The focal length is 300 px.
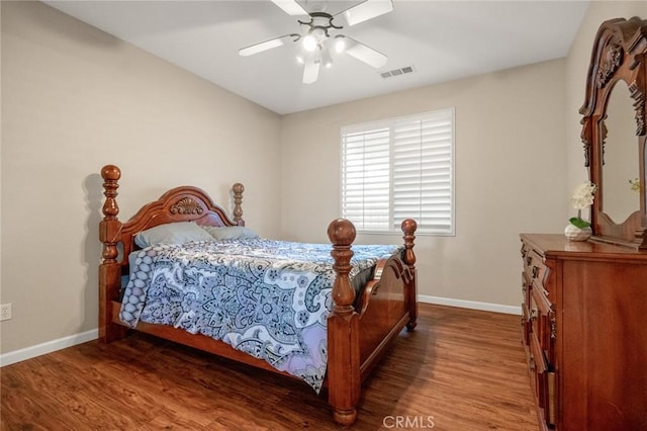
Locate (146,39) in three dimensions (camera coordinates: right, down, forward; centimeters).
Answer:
(-168, -166, 285)

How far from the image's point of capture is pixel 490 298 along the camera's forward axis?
134 inches

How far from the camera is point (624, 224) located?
1.50 meters

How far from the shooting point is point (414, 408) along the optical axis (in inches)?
67.9

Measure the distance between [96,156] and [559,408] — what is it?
11.8 feet

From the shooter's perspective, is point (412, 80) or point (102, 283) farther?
point (412, 80)

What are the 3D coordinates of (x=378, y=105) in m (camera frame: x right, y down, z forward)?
(0.75, -1.49, 4.08)

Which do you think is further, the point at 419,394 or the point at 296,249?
the point at 296,249

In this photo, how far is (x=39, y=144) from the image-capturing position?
2338 mm

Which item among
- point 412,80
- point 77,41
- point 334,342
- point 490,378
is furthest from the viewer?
point 412,80

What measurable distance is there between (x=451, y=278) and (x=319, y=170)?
235 cm

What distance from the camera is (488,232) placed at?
342cm

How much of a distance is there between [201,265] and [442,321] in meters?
2.42

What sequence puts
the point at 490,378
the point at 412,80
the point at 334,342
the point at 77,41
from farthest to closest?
the point at 412,80, the point at 77,41, the point at 490,378, the point at 334,342

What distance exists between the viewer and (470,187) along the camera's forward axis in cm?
352

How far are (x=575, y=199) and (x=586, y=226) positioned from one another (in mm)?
247

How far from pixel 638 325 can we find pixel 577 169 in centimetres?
202

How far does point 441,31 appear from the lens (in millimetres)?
2646

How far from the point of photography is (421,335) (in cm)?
277

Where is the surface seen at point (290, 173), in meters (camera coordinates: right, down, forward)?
(-0.53, -0.68, 4.84)

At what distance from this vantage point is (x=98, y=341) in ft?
8.55

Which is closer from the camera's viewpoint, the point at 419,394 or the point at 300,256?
the point at 419,394

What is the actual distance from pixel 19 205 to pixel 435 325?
12.0 ft
